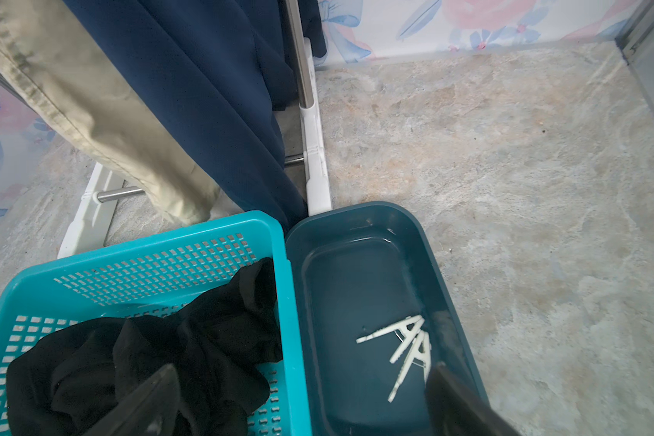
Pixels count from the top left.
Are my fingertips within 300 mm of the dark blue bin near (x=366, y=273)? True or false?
true
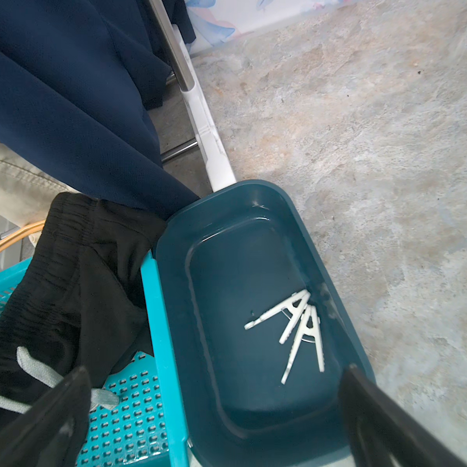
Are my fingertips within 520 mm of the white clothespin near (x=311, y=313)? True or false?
true
